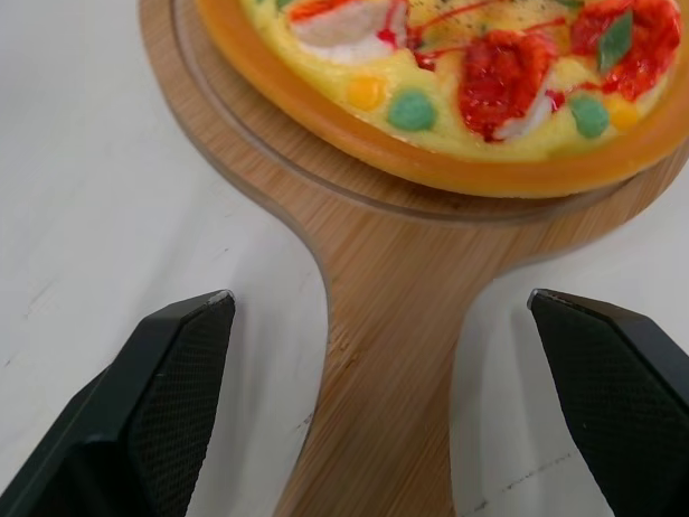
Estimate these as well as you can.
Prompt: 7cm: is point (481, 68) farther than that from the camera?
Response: Yep

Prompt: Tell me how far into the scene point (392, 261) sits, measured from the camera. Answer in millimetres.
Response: Roughly 109mm

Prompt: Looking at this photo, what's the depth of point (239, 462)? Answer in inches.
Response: Roughly 3.7in

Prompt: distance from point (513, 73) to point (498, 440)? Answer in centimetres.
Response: Roughly 8.8cm

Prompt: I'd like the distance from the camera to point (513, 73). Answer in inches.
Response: Roughly 4.1in

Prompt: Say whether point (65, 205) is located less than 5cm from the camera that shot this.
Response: Nope

